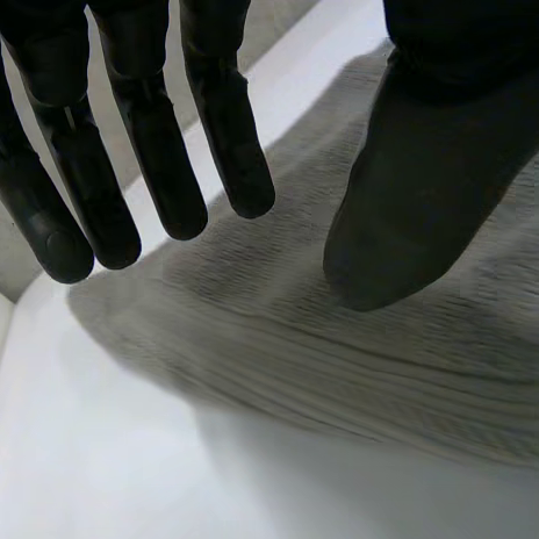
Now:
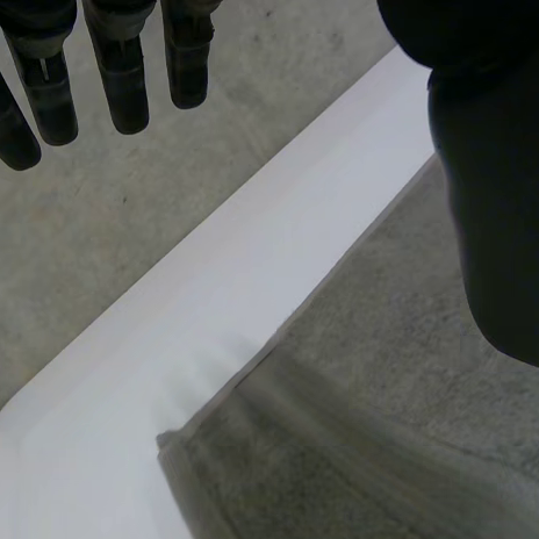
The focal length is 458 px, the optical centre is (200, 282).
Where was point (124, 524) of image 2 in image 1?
[99, 382]
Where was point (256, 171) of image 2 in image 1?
[273, 47]
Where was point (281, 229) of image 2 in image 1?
[279, 110]
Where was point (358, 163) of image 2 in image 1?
[368, 32]
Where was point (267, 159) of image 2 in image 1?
[286, 33]
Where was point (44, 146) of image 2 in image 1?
hidden
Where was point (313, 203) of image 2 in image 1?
[314, 81]
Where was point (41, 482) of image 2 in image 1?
[46, 350]
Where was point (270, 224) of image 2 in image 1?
[270, 105]
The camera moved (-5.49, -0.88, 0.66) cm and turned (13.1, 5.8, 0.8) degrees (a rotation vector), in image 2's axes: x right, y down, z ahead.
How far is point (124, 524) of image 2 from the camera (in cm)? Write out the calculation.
Match in image 1: (99, 382)
Lens distortion: small
With the camera's turn undone = (99, 382) rotated by (-13.1, -5.8, -0.8) degrees = (41, 507)
Parallax in x = 41 - 124 = -83 px
Pixels from centre = 41 - 200 = -159 px
Depth = (focal length * move right - pixels from centre * move ahead) / parallax = (458 * (-5.49) - (-159) * 0.66) / (-83) = (-2514.42 - (-104.94)) / (-83) = -2409.48 / (-83) = 29.0 cm
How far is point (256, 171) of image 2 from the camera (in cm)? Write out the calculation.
Match in image 1: (273, 47)
Lens distortion: small
With the camera's turn undone = (273, 47) rotated by (-13.1, -5.8, -0.8) degrees = (220, 168)
Parallax in x = 220 - 256 = -36 px
Pixels from centre = 220 - 200 = 20 px
Depth = (focal length * move right - pixels from centre * move ahead) / parallax = (458 * (-5.49) - 20 * 0.66) / (-36) = (-2514.42 - 13.2) / (-36) = -2527.62 / (-36) = 70.2 cm
